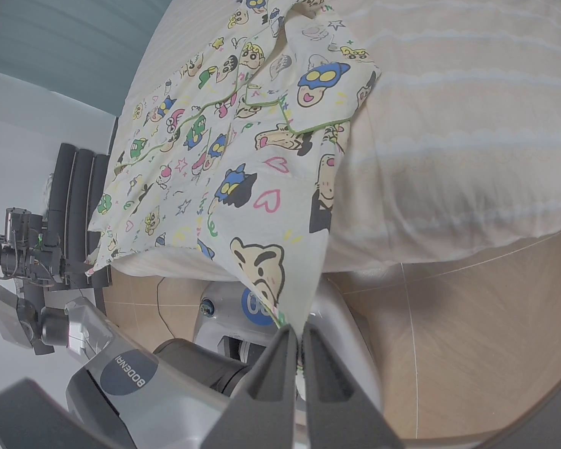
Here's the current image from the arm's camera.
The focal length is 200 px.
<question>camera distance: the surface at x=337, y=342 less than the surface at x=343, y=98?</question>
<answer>No.</answer>
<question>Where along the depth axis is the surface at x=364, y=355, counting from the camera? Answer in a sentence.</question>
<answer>The distance between the camera and the surface at x=364, y=355 comes out to 336 mm.</answer>
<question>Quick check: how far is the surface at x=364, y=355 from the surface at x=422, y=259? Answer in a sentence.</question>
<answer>The distance from the surface at x=364, y=355 to the surface at x=422, y=259 is 272 mm.</answer>
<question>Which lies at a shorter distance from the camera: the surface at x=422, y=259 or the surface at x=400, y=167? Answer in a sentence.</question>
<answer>Of the surface at x=422, y=259 and the surface at x=400, y=167, the one in front from the camera's view is the surface at x=400, y=167.</answer>
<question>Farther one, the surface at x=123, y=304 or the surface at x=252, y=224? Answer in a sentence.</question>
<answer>Looking at the surface at x=123, y=304 and the surface at x=252, y=224, the one further back is the surface at x=123, y=304.</answer>
